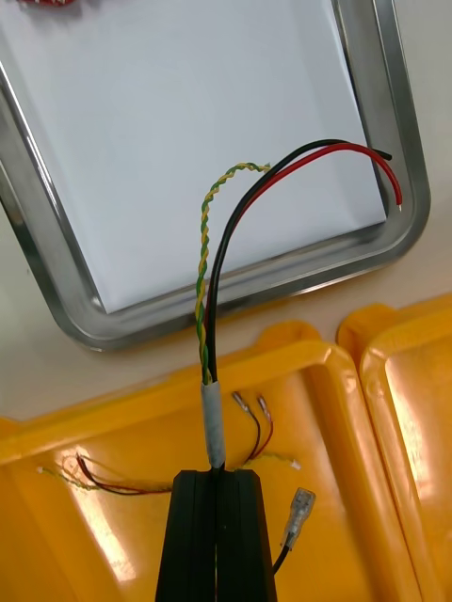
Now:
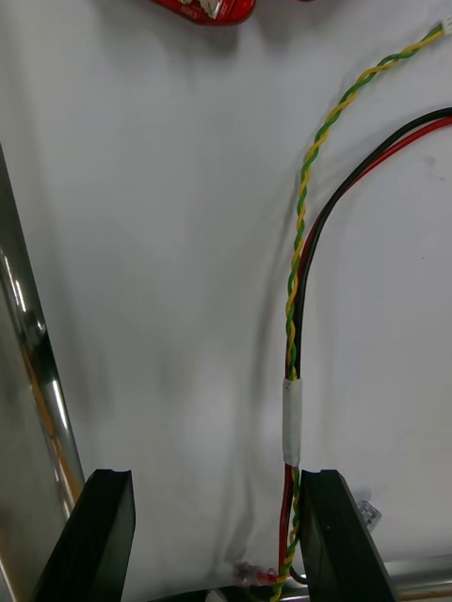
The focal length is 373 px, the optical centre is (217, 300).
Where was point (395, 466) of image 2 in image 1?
[226, 197]
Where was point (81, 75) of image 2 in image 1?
[30, 41]
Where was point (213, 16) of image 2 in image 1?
[64, 1]
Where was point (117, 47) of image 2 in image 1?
[40, 26]
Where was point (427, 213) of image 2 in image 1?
[185, 57]
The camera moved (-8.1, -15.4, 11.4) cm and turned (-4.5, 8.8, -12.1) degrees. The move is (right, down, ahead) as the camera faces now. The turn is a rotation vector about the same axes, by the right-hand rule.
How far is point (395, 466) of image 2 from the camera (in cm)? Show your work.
Match in image 1: (226, 197)
Lens distortion: small
Corrected for the turn = (226, 197) rotated by (4.5, -8.8, 12.1) degrees = (194, 163)
Disparity in y = 163 − 466 = -303 px
Pixels from centre = 163 − 300 = -137 px
Depth = (focal length × move down − pixels from centre × move ahead) ÷ disparity = (373 × (-15.4) − (-137) × 11.4) ÷ (-303) = (-5744.2 − (-1561.8)) ÷ (-303) = -4182.4 ÷ (-303) = 13.8 cm
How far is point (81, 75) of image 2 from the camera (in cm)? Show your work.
Match in image 1: (30, 41)
Lens distortion: too large to triangulate
Estimated depth ≈ 8.8 cm
